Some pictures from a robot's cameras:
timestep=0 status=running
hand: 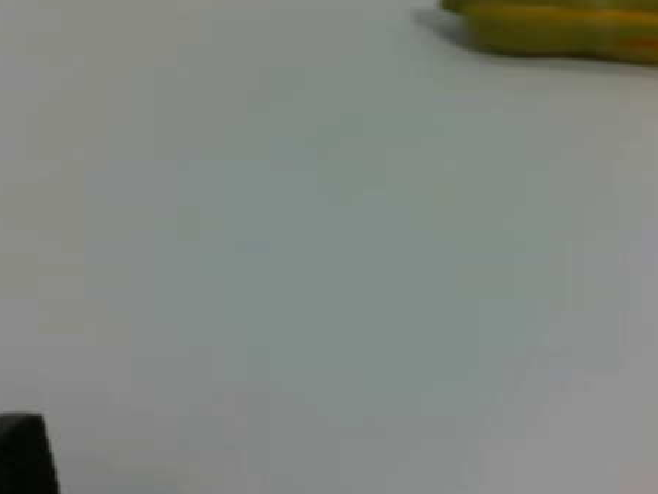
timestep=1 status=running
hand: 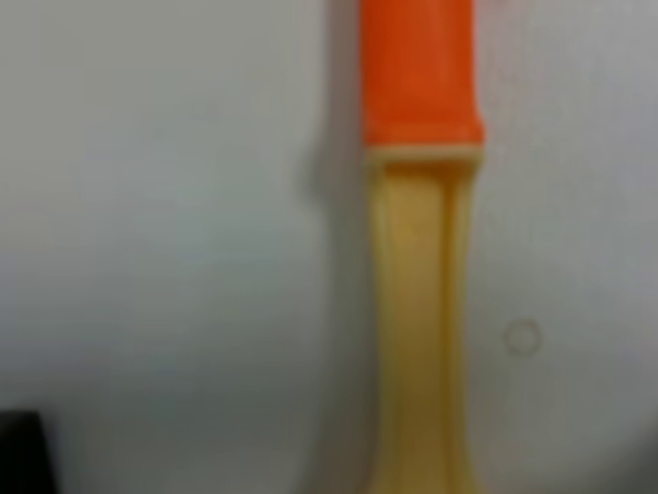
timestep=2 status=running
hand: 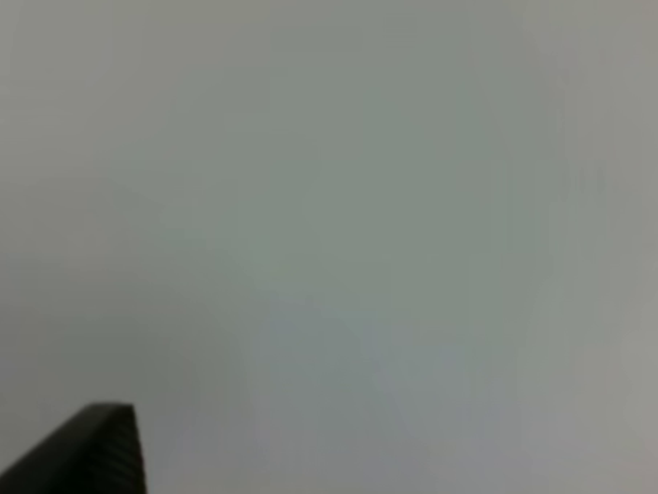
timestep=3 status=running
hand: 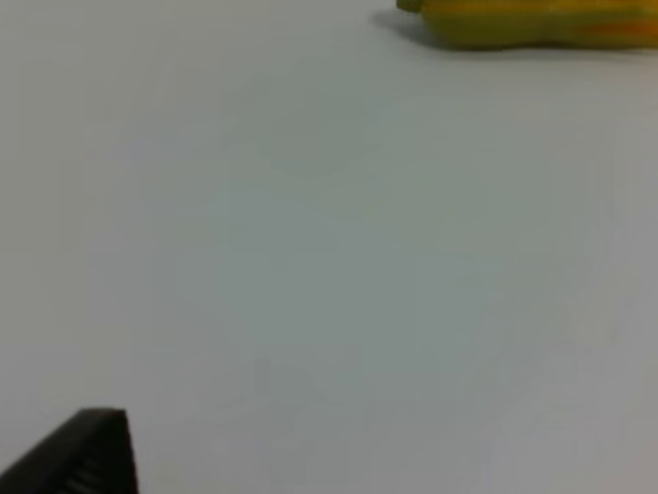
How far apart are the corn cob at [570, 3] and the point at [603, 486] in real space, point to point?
25.6 centimeters
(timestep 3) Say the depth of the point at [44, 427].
36.0 centimeters
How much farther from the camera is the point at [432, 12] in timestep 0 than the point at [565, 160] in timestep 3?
7.8 centimeters
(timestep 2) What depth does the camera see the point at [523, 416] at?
35.2 centimeters
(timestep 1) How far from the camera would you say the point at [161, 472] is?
12.9 centimeters
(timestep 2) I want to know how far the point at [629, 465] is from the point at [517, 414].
4.6 centimeters
